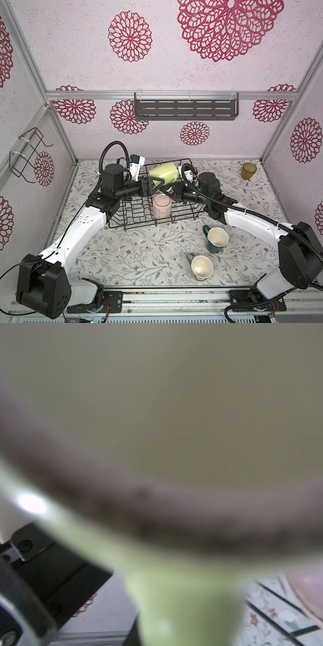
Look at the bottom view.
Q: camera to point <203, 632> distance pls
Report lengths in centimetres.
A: Roughly 8.0 centimetres.
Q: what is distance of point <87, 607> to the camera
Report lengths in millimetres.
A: Depth: 715 millimetres.
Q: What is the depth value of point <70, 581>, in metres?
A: Point <70, 581> sits about 0.138 metres away.
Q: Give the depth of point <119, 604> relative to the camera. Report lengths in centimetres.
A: Depth: 72.5 centimetres.
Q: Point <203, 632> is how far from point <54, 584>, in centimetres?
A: The distance is about 10.6 centimetres.
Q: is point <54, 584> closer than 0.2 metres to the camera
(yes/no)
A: yes
